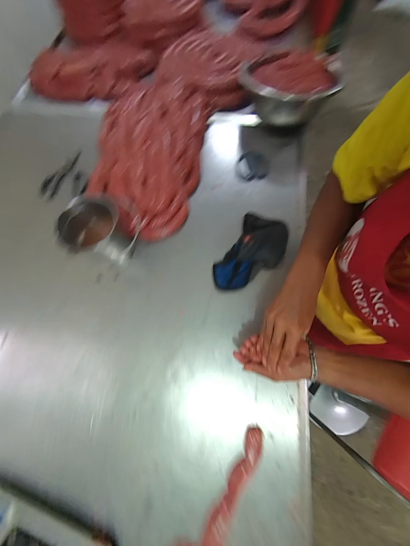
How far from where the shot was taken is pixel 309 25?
996 millimetres

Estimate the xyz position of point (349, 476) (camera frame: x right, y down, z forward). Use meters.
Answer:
(0.639, 0.892, 0.908)

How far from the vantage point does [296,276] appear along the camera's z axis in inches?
13.73

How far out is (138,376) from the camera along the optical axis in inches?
19.02

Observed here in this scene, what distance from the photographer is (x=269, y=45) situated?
0.707 m

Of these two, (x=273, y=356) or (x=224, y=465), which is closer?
(x=273, y=356)

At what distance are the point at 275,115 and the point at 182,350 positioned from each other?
0.702 meters

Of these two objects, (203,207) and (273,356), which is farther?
(203,207)

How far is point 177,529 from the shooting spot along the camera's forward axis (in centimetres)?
38.2

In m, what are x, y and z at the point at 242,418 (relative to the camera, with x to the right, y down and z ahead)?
(0.079, 0.299, 0.434)

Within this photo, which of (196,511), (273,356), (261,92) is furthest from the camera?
(261,92)

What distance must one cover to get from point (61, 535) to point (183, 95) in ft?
3.203

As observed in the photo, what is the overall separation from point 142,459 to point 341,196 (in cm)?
60.9

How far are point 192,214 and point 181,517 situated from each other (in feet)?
2.048

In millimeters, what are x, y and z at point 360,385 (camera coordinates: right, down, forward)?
(248, 178, 322)

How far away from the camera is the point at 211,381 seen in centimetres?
47.4

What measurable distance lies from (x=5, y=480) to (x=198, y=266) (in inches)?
22.04

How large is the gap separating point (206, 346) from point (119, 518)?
12.70 inches

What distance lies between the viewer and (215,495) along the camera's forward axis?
1.277ft

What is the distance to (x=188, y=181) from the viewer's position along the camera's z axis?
56.6 cm

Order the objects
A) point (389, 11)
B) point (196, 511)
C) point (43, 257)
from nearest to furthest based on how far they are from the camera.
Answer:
point (196, 511) → point (43, 257) → point (389, 11)

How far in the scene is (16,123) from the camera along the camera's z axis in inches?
27.41

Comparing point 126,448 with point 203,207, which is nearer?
point 126,448
